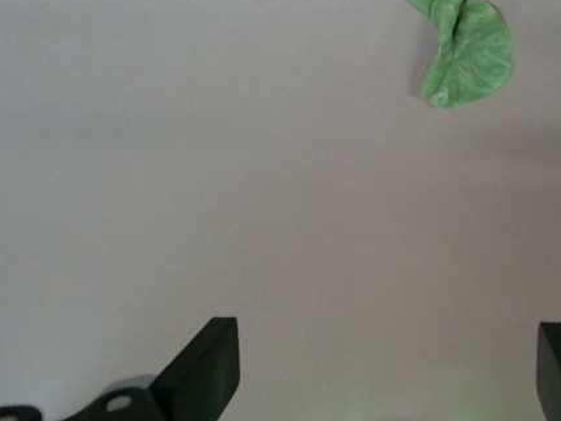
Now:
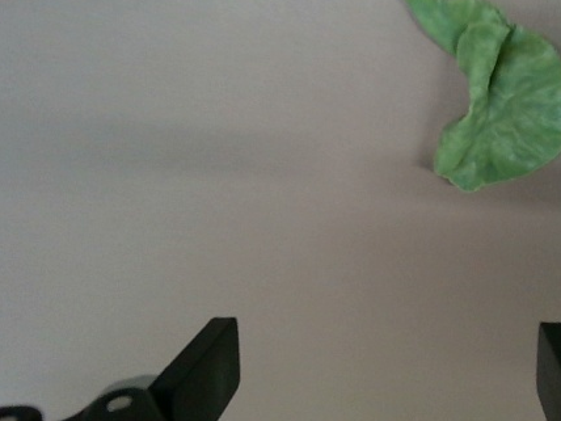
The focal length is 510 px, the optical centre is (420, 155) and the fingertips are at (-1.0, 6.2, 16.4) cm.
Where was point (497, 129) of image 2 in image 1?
[461, 65]
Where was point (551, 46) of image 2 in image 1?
[491, 6]
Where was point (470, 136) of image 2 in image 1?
[442, 68]
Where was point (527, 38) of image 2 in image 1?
[476, 2]
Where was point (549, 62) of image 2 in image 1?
[492, 17]
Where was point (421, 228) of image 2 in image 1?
[413, 139]
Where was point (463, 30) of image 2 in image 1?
out of view
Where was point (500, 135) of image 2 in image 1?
[463, 69]
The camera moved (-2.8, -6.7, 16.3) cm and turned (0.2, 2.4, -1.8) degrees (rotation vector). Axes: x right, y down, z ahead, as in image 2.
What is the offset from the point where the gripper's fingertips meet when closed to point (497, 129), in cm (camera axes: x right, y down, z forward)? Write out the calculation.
Same point in image 1: (461, 65)
Lens distortion: small
Without the rotation = (461, 65) rotated by (-0.2, -2.4, 1.8) degrees = (442, 68)
Parallax in y = 68 - 129 = -61 px
Pixels from centre = 68 - 155 = -87 px
Depth = (focal length × move down - pixels from centre × move ahead) / parallax = (510 × (-6.7) - (-87) × 16.3) / (-61) = (-3417 - (-1418.1)) / (-61) = -1998.9 / (-61) = 32.8 cm
Right of the camera = (x - centre x) × depth / focal length = (497 - 420) × 32.8 / 510 = 5.0 cm
Down from the camera = (y - centre y) × depth / focal length = (129 - 155) × 32.8 / 510 = -1.7 cm
Offset = (right, down, depth) - fingertips = (5.0, -1.7, 32.8) - (-1.0, 6.2, 16.4) = (6.0, -7.9, 16.4) cm
Is that point where the fingertips would close? no
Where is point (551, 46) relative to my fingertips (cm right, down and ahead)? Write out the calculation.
Same point in image 1: (491, 6)
Lens distortion: small
Without the rotation = (491, 6) rotated by (-0.2, -2.4, 1.8) degrees = (474, 11)
Parallax in x = 474 - 551 = -77 px
Pixels from centre = 474 - 420 = 54 px
Depth = (focal length × move right - pixels from centre × move ahead) / parallax = (510 × (-2.8) - 54 × 16.3) / (-77) = (-1428 - 880.2) / (-77) = -2308.2 / (-77) = 30.0 cm
Right of the camera = (x - centre x) × depth / focal length = (551 - 420) × 30.0 / 510 = 7.7 cm
Down from the camera = (y - centre y) × depth / focal length = (46 - 155) × 30.0 / 510 = -6.4 cm
Offset = (right, down, depth) - fingertips = (7.7, -6.4, 30.0) - (-1.0, 6.2, 16.4) = (8.7, -12.6, 13.6) cm
Is that point where the fingertips would close? no
